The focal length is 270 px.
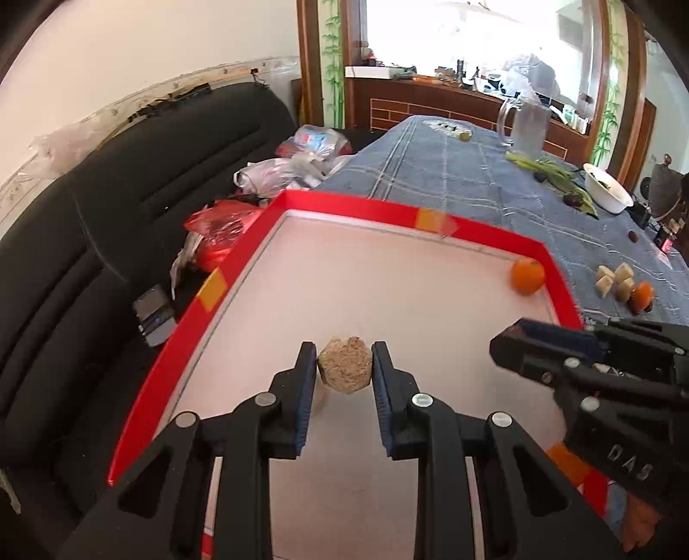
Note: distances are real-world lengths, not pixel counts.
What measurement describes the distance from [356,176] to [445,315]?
212 mm

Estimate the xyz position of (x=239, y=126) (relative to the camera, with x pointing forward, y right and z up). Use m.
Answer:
(0.839, -0.396, 0.614)

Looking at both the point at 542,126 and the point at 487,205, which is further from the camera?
the point at 542,126

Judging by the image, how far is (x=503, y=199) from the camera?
0.998 feet

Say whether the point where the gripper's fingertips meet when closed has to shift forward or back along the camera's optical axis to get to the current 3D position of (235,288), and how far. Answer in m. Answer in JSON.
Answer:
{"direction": "forward", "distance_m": 0.045}

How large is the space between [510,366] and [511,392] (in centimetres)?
4.4

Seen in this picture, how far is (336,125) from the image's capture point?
1340 millimetres

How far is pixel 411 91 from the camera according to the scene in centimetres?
91.4

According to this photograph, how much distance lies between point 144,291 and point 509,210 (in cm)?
81.9

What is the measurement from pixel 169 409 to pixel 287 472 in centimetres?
7.4

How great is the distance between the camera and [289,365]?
14.3 cm

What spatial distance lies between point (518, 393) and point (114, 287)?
80.2cm

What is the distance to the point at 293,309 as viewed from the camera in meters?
0.171

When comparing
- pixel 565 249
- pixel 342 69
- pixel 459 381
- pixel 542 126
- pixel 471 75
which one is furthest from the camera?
pixel 342 69

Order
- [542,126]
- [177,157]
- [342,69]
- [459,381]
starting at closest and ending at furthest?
[459,381]
[542,126]
[177,157]
[342,69]

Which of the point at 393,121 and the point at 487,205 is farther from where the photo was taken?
the point at 393,121

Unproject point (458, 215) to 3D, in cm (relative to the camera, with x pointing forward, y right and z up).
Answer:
(27.2, 13.3, 7.8)

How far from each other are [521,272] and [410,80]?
1.153 m

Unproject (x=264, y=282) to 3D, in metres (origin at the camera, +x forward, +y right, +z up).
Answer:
(0.185, -0.056, 0.001)

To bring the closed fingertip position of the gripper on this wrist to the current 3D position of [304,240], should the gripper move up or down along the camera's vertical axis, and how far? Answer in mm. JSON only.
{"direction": "up", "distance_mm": 72}

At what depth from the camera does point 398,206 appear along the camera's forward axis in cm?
22.1

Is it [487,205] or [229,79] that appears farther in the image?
[229,79]

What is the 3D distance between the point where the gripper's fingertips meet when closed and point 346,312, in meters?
0.044

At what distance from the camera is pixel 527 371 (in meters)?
0.090

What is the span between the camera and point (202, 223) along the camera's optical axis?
1.940ft

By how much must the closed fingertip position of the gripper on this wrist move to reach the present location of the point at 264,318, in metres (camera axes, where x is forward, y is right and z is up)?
(0.034, -0.049, 0.013)

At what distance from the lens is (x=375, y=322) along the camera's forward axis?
0.546 ft
